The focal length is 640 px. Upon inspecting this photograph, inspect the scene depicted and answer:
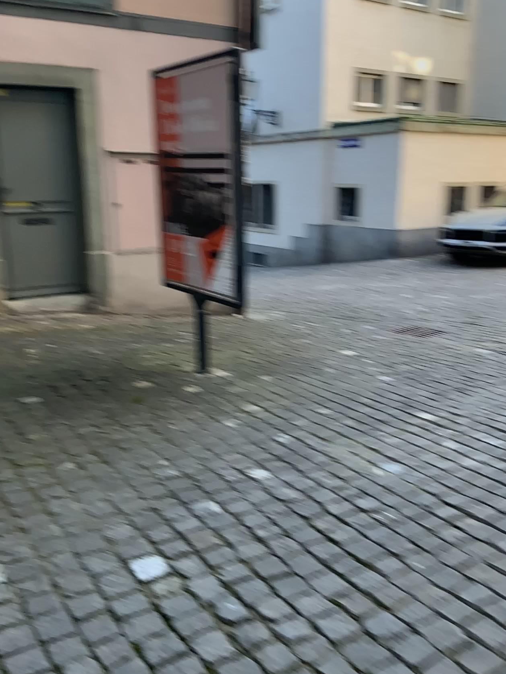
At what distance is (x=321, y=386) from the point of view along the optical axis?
13.0 ft

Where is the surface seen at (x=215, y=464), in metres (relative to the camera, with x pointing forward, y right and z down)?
(2.76, -0.16, 0.55)

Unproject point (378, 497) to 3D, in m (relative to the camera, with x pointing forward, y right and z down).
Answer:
(2.53, 0.50, 0.63)

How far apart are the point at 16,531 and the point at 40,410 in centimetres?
122

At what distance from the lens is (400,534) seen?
2.27 metres

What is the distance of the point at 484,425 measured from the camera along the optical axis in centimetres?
335

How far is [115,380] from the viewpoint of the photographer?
387 cm

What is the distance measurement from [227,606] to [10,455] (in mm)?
1372

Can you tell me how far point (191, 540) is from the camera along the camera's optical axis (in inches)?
85.7

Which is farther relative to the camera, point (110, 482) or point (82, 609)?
point (110, 482)

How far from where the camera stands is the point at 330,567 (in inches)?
80.8

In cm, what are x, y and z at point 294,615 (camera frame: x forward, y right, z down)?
(182, 12, 78)

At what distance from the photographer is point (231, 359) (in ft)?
14.8

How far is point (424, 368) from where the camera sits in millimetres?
4449

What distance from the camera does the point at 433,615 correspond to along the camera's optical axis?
182 centimetres

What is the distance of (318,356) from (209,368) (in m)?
0.90

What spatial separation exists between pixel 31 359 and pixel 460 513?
296 centimetres

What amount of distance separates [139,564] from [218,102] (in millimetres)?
3030

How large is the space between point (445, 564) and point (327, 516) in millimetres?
460
